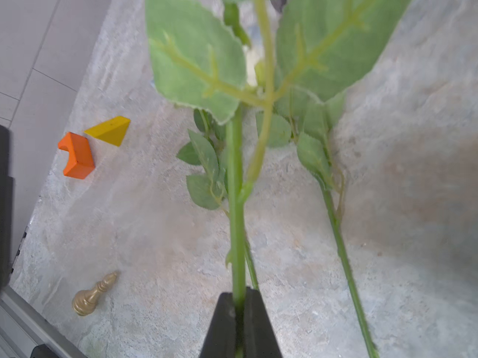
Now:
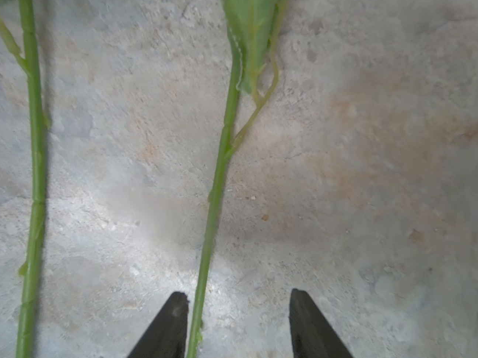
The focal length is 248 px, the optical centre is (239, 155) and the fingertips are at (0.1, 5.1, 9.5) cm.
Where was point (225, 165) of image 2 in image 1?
[338, 230]
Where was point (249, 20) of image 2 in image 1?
[315, 161]
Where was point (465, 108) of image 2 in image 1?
out of view
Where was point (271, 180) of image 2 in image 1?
[371, 229]
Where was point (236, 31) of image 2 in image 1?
[311, 168]
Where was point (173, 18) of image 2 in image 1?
[283, 174]
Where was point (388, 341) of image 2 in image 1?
out of view
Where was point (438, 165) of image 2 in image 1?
out of view
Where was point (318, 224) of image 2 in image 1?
[420, 245]
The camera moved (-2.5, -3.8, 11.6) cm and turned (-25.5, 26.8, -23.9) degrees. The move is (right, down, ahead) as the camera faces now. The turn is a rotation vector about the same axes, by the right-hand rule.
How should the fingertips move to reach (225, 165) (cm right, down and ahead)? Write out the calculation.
Same point in image 1: (338, 230)
Lens distortion: small, but non-square pixels can throw off triangulation
Depth by eye: about 12.9 cm
Right of the camera = (x - centre x) * depth / focal length = (225 - 239) * 12.9 / 248 = -0.7 cm
Down from the camera = (y - centre y) * depth / focal length = (165 - 155) * 12.9 / 248 = 0.5 cm
Offset = (right, down, depth) - fingertips = (-0.7, 0.5, 12.9) - (0.1, 5.1, 9.5) = (-0.8, -4.6, 3.4) cm
Between the fingers? no
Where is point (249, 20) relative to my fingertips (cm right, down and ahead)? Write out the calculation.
Same point in image 1: (315, 161)
Lens distortion: small
With the camera's turn undone = (315, 161) rotated by (25.5, -26.8, 23.9) degrees = (214, 55)
Disparity in x = 214 - 249 = -35 px
Pixels from centre = 214 - 239 = -25 px
Depth = (focal length * move right - pixels from centre * move ahead) / disparity = (248 * (-2.5) - (-25) * 11.6) / (-35) = (-620 - (-290)) / (-35) = -330 / (-35) = 9.4 cm
Right of the camera: about 0.4 cm
Down from the camera: about -4.8 cm
Offset = (right, down, depth) - fingertips = (0.4, -4.8, 9.4) - (0.1, 5.1, 9.5) = (0.3, -9.9, -0.1) cm
Between the fingers? no
